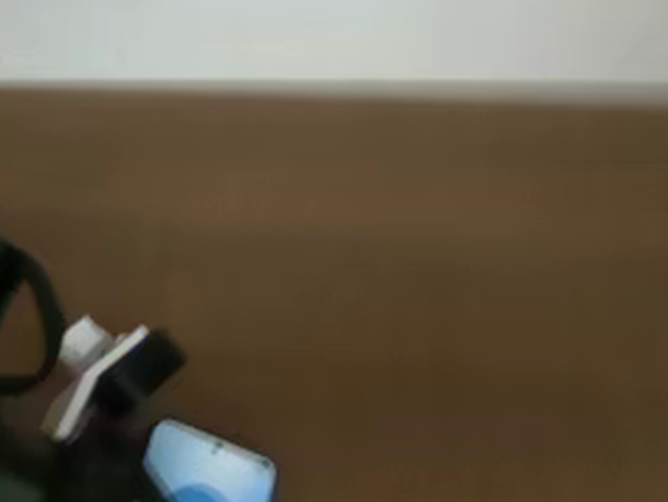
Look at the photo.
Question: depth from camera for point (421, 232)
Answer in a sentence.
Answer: From the lens, point (421, 232) is about 0.628m away.

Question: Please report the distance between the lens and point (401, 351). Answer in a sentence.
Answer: From the lens, point (401, 351) is about 0.566m away.

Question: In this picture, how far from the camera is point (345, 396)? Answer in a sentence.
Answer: The z-distance from the camera to point (345, 396) is 0.546m.

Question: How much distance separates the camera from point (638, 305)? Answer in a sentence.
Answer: Along the camera's viewing axis, point (638, 305) is 0.578m out.

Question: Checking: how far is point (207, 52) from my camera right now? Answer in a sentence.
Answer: The z-distance from the camera to point (207, 52) is 0.717m.

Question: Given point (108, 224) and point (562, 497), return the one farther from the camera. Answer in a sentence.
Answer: Between point (108, 224) and point (562, 497), the one lying at greater depth is point (108, 224).

